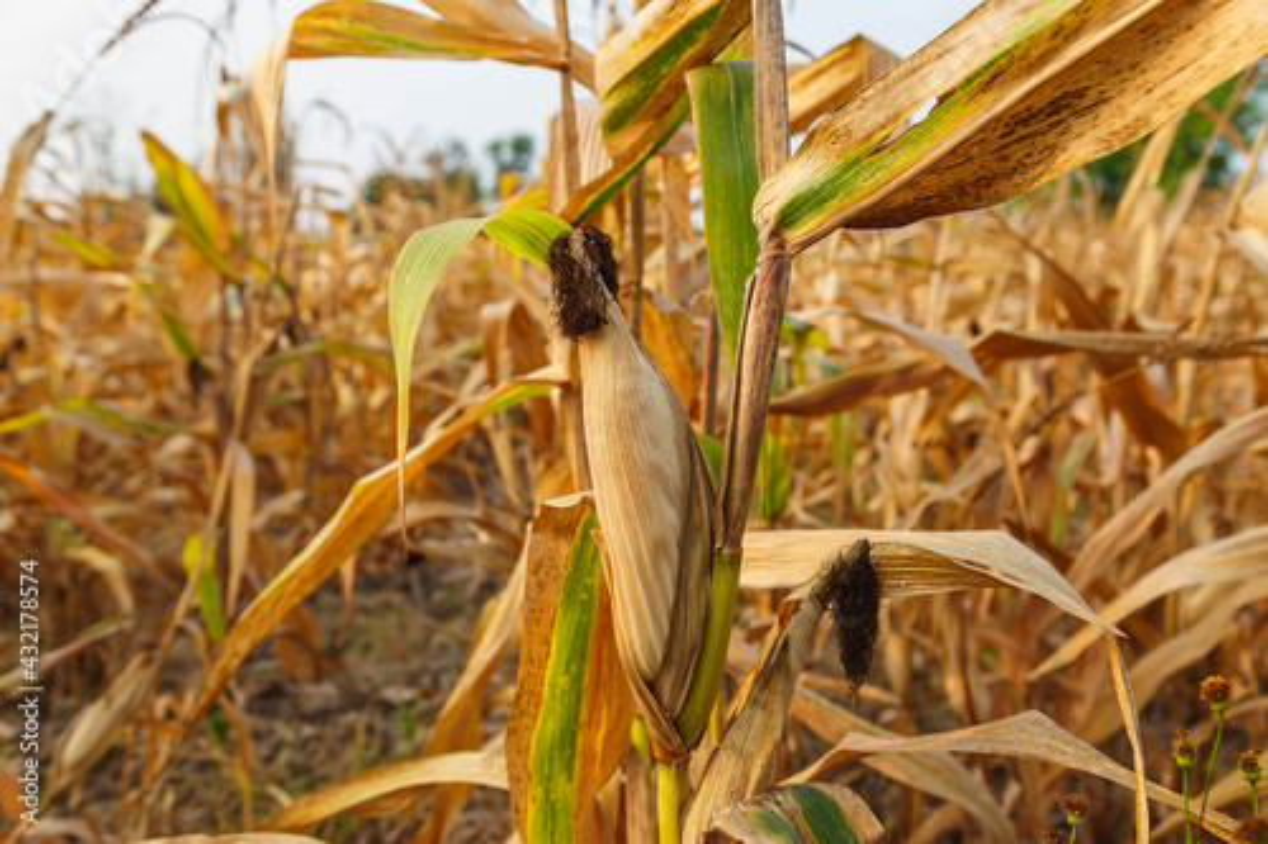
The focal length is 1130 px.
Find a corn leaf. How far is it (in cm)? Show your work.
Location: (914, 563)
Edge pixels: (744, 548), (1117, 632)
Span in the image = sqrt((1117 - 744)^2 + (632 - 548)^2) = 382 px
Actual span ≈ 17.9 cm
Distance = focal length * actual span / span in the image = 1130 * 17.9 / 382 = 53.0 cm
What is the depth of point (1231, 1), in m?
0.42
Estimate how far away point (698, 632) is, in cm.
50.6
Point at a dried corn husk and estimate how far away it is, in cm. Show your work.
Location: (637, 485)
Edge pixels: (587, 226), (683, 748)
Span in the image = sqrt((683 - 587)^2 + (748 - 226)^2) = 531 px
Actual span ≈ 23.6 cm
Distance = focal length * actual span / span in the image = 1130 * 23.6 / 531 = 50.2 cm
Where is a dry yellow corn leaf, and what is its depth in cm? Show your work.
Location: (1010, 743)
Edge pixels: (797, 774), (1233, 824)
Span in the image = sqrt((1233 - 797)^2 + (824 - 774)^2) = 439 px
Actual span ≈ 22.0 cm
Distance = focal length * actual span / span in the image = 1130 * 22.0 / 439 = 56.6 cm
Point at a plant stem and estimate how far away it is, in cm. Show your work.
Location: (754, 386)
Edge pixels: (729, 551), (777, 234)
Span in the image = sqrt((777 - 729)^2 + (551 - 234)^2) = 321 px
Actual span ≈ 14.0 cm
Distance = focal length * actual span / span in the image = 1130 * 14.0 / 321 = 49.3 cm
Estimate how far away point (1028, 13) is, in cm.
44.1
